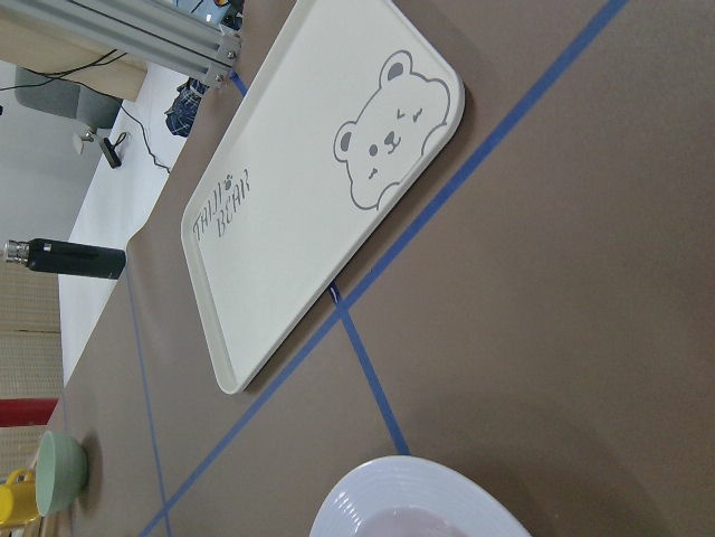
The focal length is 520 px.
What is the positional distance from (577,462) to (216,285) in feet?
1.410

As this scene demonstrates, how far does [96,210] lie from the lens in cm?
140.4

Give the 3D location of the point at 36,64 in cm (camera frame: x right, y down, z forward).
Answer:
(-71.3, -44.7, 113.6)

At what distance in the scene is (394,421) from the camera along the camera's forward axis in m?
0.360

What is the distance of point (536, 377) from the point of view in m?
0.286

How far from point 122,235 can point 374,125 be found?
0.977 meters

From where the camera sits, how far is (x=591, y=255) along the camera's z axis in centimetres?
27.2

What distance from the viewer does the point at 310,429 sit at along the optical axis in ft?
1.416

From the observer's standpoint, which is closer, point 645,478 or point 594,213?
point 645,478

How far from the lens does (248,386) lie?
511mm

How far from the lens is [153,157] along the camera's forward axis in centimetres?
110.4

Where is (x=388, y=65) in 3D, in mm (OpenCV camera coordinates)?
(23, -159, 409)

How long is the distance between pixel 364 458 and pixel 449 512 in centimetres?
11.1

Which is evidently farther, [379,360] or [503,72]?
[379,360]

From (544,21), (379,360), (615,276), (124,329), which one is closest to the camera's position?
(615,276)

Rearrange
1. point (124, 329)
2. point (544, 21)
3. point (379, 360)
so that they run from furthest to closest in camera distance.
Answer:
1. point (124, 329)
2. point (379, 360)
3. point (544, 21)

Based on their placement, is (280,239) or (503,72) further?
(280,239)

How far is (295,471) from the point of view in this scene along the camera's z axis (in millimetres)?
439

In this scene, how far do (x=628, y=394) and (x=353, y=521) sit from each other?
0.186 meters

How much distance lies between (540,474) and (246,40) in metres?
0.546

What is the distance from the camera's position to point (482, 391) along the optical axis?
312mm

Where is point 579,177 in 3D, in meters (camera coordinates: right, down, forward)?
(0.121, -0.049, 0.283)

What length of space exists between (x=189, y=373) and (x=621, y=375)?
49.6 cm
